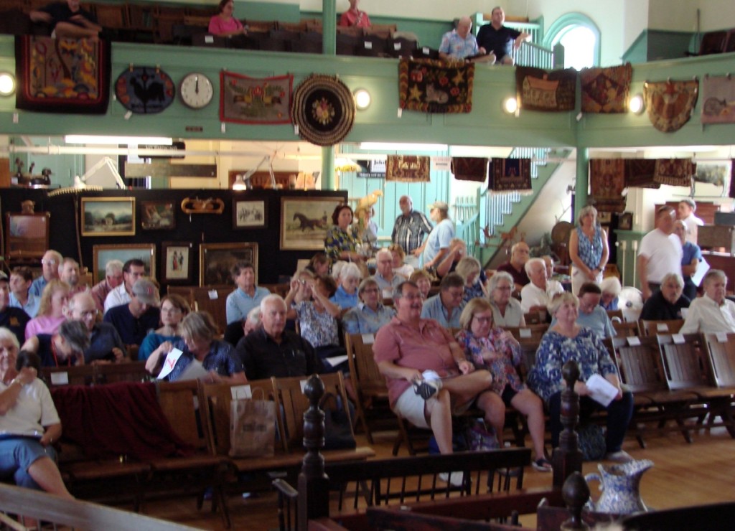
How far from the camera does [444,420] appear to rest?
631cm

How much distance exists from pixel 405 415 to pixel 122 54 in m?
6.22

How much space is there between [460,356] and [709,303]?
119 inches

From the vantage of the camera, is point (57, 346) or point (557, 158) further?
point (557, 158)

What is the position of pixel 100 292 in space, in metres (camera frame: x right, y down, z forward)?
(-2.51, 0.25, 8.71)

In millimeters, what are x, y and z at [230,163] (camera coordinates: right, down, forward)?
(-2381, -1772, 16062)

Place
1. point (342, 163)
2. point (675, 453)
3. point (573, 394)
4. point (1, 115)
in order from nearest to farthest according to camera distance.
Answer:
1. point (573, 394)
2. point (675, 453)
3. point (1, 115)
4. point (342, 163)

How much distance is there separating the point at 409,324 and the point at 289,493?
314cm

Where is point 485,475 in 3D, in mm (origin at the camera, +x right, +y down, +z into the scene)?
(848, 1509, 6664)

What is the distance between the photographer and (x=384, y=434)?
7.67m

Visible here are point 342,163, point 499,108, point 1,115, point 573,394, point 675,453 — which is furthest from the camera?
point 342,163

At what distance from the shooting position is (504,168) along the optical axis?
12.8m

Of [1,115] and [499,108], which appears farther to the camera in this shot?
[499,108]

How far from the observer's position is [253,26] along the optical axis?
13.5 metres

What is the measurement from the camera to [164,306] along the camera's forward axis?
6668 mm

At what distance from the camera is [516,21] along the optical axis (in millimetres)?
16391

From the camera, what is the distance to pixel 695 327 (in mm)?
8367

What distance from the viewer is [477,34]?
45.2 ft

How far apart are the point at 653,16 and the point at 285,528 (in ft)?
39.1

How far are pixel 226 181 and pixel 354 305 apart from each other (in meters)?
8.07

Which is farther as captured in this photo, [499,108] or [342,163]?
[342,163]

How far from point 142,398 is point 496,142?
801cm

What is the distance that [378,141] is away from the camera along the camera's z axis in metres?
11.9
